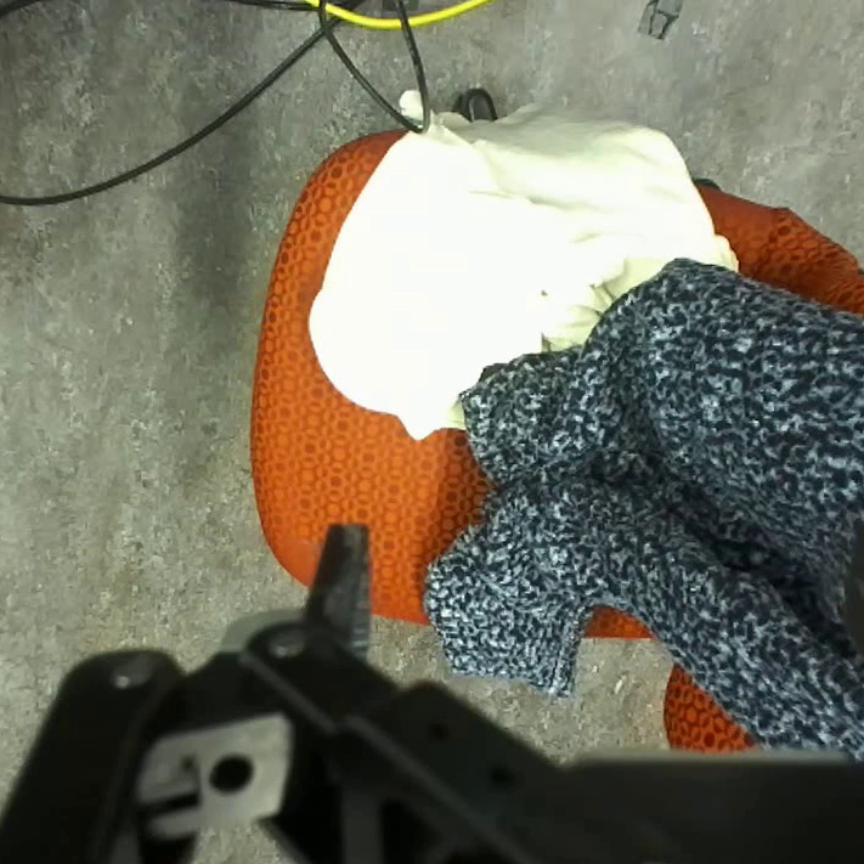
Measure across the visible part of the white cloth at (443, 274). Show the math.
Physical span ≈ 36.2 cm
Edge pixels: (315, 350), (669, 142)
Span in the image = sqrt((669 - 315)^2 + (350 - 142)^2) = 411 px
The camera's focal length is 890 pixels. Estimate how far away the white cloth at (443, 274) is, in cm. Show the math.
Depth = focal length * physical span / span in the image = 890 * 36.2 / 411 = 78.4 cm
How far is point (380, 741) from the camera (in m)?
0.089
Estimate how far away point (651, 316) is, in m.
0.651
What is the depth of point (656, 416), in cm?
66.8
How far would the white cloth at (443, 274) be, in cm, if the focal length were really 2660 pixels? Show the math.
Depth = focal length * physical span / span in the image = 2660 * 36.2 / 411 = 234.3 cm
